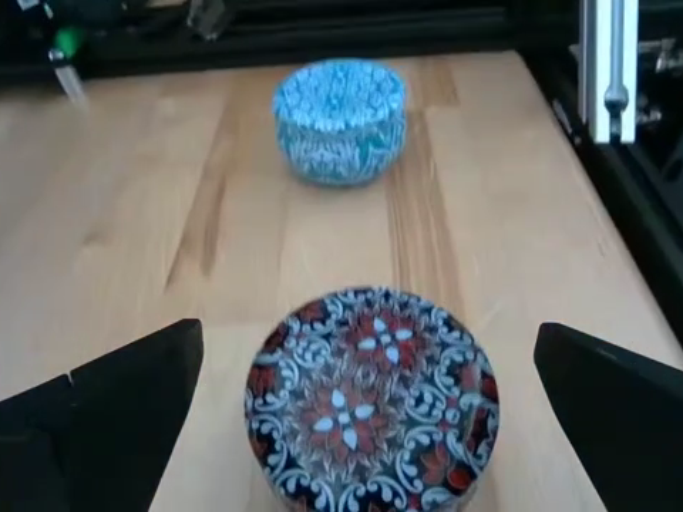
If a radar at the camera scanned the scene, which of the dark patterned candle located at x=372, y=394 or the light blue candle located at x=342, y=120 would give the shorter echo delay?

The dark patterned candle

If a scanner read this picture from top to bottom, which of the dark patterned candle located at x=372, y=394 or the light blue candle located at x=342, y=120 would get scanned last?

The dark patterned candle

